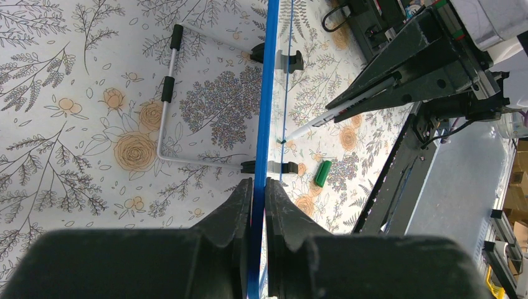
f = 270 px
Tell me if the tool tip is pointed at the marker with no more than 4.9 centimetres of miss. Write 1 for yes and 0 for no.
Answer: 0
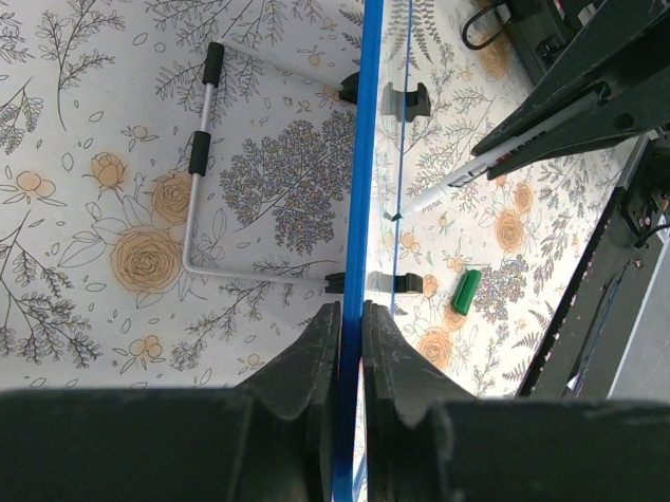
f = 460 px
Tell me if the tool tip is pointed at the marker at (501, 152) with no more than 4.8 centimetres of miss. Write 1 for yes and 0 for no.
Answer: 0
